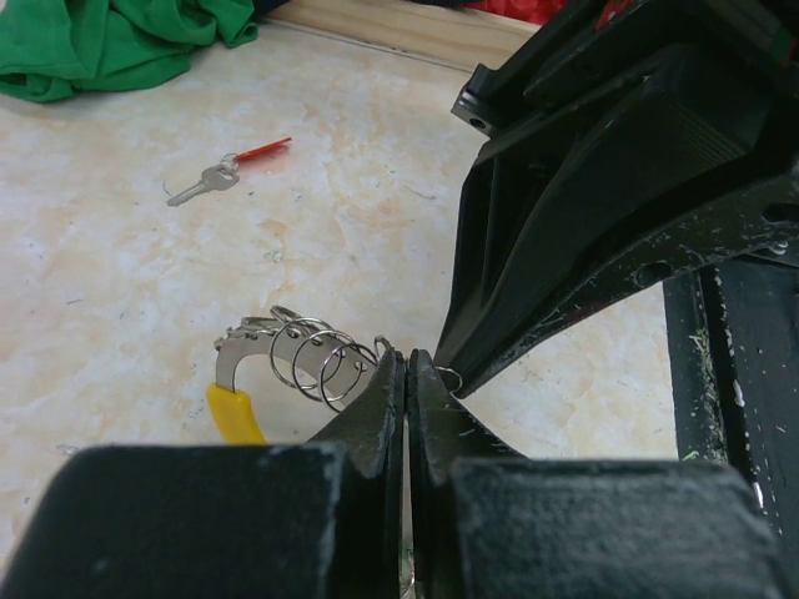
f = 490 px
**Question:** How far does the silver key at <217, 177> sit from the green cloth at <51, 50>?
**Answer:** 5.6 inches

